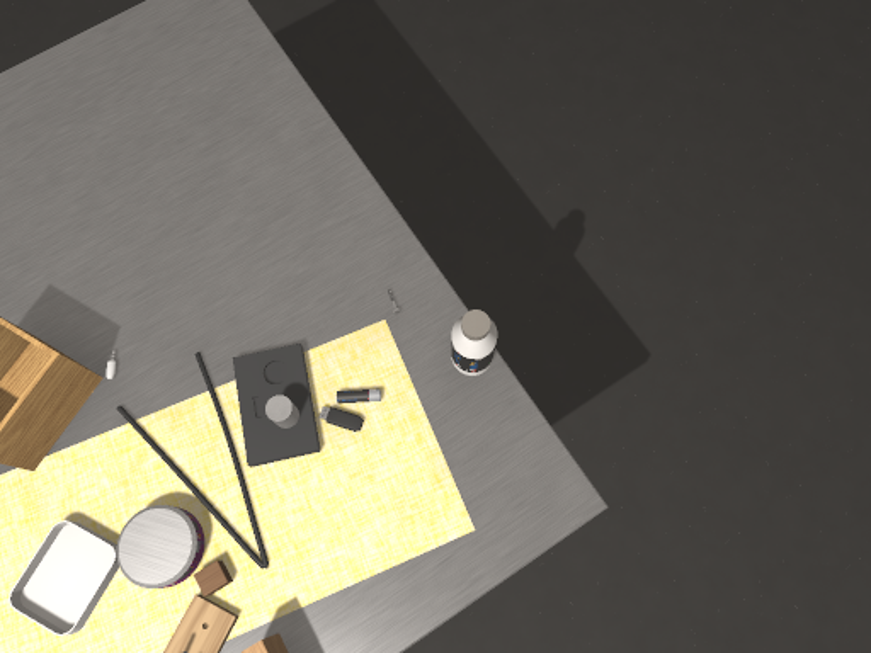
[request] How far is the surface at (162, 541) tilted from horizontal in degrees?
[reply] 0°.
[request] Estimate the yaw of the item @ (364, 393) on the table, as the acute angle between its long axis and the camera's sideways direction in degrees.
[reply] 3°.
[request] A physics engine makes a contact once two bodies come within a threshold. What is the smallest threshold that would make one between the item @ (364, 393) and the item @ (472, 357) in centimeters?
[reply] 9 cm.
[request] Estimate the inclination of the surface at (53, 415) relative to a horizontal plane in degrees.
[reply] 90°.
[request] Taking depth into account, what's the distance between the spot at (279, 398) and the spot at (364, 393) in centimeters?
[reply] 10 cm.
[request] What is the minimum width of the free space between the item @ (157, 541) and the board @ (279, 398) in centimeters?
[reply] 8 cm.
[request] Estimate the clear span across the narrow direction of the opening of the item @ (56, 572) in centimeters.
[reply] 8 cm.
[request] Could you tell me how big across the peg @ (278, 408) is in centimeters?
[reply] 3 cm.
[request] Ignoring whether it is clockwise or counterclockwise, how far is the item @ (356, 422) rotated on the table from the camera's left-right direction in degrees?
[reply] 18°.
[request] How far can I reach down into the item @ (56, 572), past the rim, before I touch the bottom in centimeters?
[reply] 2 cm.
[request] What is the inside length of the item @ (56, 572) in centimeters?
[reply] 10 cm.
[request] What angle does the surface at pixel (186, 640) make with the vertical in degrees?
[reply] 90°.
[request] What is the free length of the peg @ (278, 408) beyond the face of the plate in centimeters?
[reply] 4 cm.
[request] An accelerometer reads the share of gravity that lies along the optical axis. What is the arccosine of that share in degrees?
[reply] 18°.
